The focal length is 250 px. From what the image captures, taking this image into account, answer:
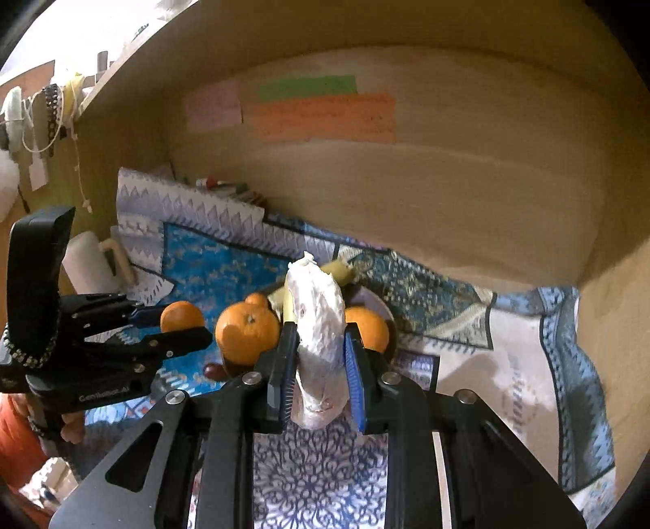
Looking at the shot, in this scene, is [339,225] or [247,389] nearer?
[247,389]

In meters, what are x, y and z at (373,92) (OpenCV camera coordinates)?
(0.067, -0.212, 0.242)

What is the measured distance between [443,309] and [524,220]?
0.542 ft

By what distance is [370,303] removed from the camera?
29.8cm

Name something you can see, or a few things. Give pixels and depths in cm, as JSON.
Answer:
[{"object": "peeled pomelo wedge", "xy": [318, 322], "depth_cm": 10.9}]

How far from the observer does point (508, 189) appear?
0.226 m

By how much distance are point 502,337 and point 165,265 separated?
51.2cm

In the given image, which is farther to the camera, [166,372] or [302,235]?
[302,235]

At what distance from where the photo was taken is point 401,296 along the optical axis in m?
0.339

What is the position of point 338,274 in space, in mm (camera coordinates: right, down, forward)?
(24, 5, 304)

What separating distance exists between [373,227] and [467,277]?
155 millimetres

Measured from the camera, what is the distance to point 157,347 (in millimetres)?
131

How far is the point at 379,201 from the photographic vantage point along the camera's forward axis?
1.050 feet

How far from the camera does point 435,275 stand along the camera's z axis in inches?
11.92

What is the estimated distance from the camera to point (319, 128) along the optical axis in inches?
11.73

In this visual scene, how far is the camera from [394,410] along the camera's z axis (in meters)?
0.065

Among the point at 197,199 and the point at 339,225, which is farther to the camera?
the point at 339,225

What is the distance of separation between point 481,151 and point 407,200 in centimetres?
11.8
